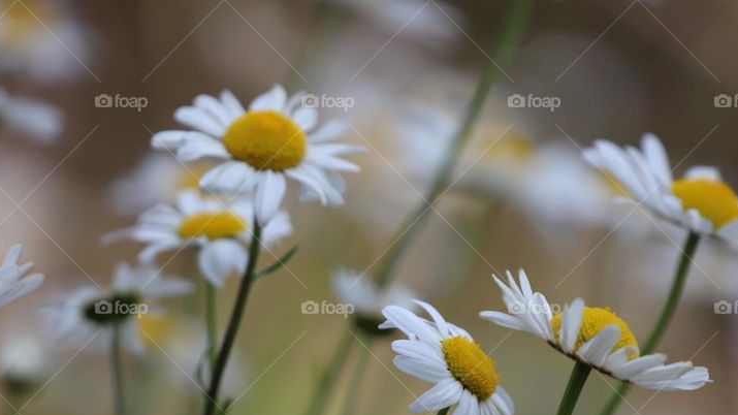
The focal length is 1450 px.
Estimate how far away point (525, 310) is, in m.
0.253
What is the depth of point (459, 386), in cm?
26.1
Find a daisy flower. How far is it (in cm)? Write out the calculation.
Position in the image: (591, 338)
Edges: (494, 280), (699, 387)
Apparent size = sqrt((699 - 494)^2 + (387 - 280)^2) = 231 px
Actual size ≈ 4.0 cm
Depth = focal length * actual size / apparent size = 1450 * 4.0 / 231 = 25.1 cm
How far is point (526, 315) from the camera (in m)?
0.251
